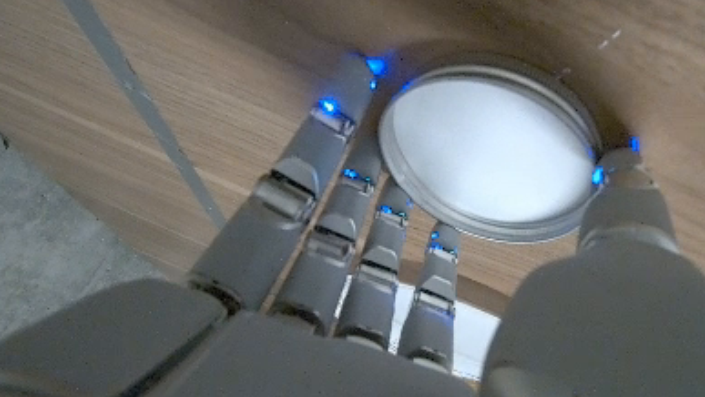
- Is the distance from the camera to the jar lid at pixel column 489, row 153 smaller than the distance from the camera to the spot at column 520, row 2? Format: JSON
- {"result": false}
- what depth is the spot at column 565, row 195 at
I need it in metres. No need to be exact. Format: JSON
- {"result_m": 0.14}
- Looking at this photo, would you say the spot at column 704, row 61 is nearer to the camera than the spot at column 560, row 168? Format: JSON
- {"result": true}
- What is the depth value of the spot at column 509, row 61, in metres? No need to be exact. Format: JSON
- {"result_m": 0.12}
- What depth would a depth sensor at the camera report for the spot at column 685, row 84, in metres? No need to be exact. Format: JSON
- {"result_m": 0.10}
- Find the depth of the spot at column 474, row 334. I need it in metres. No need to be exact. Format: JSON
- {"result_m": 0.33}
